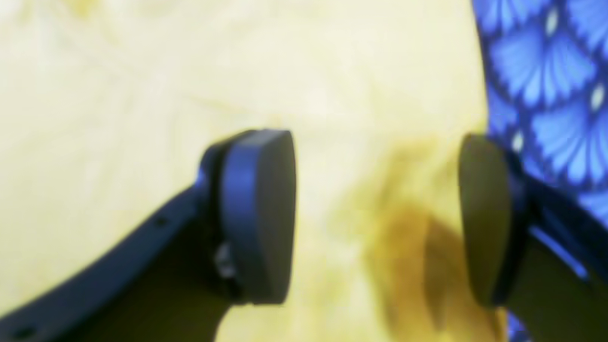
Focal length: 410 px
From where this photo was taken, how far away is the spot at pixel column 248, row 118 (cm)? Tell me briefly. 16.6 cm or so.
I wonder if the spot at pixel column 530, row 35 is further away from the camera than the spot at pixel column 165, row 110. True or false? false
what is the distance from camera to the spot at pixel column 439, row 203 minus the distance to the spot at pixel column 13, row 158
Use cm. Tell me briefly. -9.1 cm.
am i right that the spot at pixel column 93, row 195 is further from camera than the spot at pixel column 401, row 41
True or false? true
